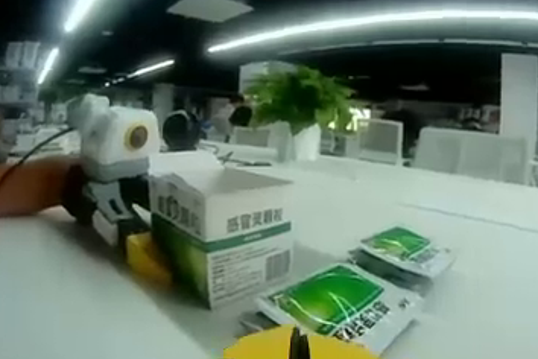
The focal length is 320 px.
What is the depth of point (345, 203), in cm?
51.7
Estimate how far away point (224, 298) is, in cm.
18.9
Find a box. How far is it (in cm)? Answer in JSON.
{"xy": [221, 219], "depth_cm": 18.0}
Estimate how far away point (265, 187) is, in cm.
20.4
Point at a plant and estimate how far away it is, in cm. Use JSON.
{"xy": [304, 98], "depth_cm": 93.6}
